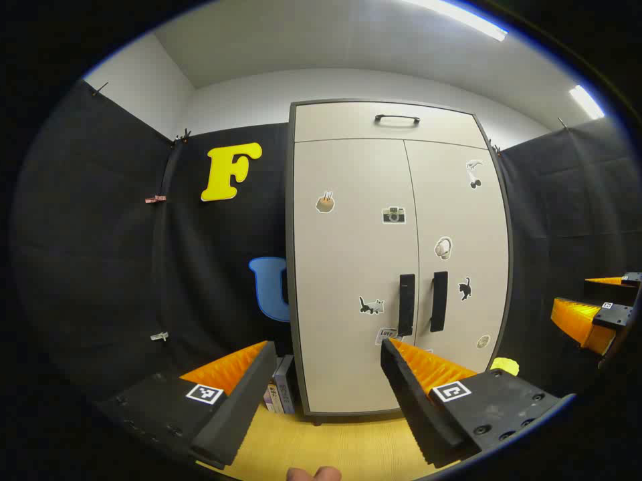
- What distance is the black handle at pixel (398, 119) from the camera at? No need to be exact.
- 44 centimetres
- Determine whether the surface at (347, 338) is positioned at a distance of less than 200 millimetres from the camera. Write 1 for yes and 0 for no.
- 0
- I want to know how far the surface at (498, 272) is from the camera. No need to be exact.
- 35 centimetres
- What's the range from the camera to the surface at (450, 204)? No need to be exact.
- 40 centimetres
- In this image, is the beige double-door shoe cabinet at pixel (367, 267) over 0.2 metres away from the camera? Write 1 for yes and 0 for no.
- 1
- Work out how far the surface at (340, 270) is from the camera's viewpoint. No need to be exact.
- 42 centimetres
